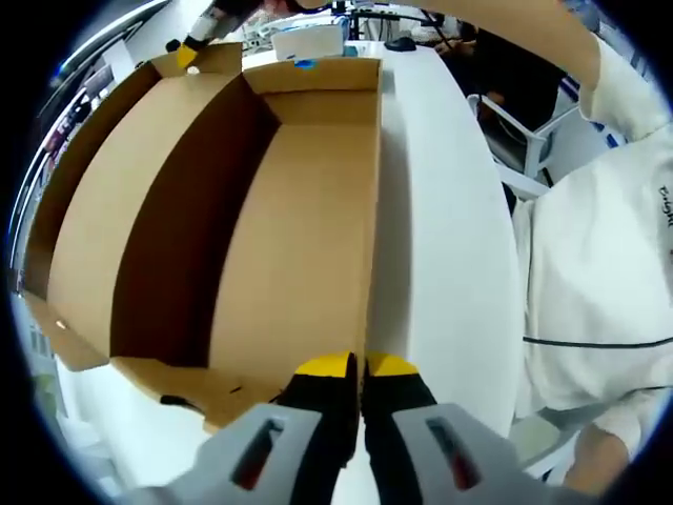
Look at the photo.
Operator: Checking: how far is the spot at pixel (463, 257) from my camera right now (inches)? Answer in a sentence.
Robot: The spot at pixel (463, 257) has a depth from the camera of 7.0 in.
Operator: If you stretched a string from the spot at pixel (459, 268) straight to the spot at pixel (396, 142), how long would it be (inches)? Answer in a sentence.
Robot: The real-world distance between the spot at pixel (459, 268) and the spot at pixel (396, 142) is approximately 6.2 in.
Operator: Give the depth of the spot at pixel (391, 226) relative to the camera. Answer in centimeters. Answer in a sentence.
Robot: The range from the camera to the spot at pixel (391, 226) is 18.9 cm.
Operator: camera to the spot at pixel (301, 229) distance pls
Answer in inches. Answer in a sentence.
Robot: The estimated depth of the spot at pixel (301, 229) from the camera is 7.6 in.
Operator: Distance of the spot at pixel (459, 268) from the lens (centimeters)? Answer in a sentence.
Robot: Looking through the camera, the spot at pixel (459, 268) is about 17.4 cm away.
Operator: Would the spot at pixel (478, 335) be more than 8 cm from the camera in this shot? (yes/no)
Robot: yes
